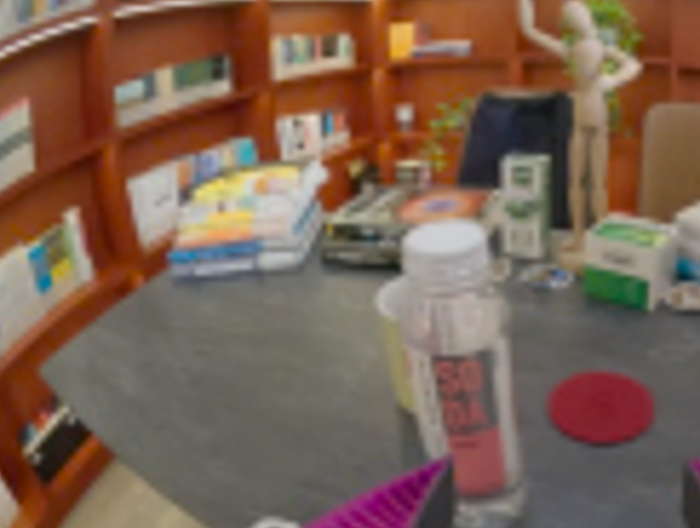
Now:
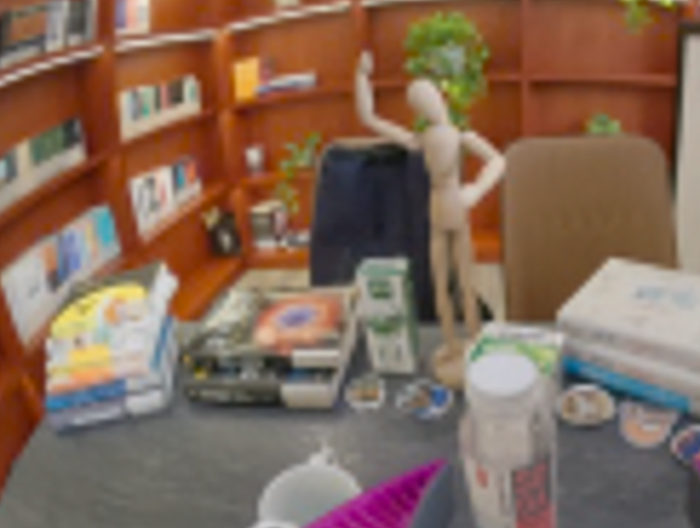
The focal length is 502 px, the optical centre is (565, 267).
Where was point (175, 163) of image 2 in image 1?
[324, 110]
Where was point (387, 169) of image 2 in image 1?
[537, 116]
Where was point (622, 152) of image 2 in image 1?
out of view
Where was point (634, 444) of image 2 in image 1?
out of view
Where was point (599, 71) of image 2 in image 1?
out of view
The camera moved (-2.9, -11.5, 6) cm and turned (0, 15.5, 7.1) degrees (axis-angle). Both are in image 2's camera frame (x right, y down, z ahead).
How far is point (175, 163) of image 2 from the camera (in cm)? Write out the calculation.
Same point in image 1: (324, 110)
Lens distortion: too large to triangulate
Depth by eye: about 184.3 cm
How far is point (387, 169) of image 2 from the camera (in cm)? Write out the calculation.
Same point in image 1: (537, 116)
Lens distortion: too large to triangulate
Depth by eye: about 106.6 cm
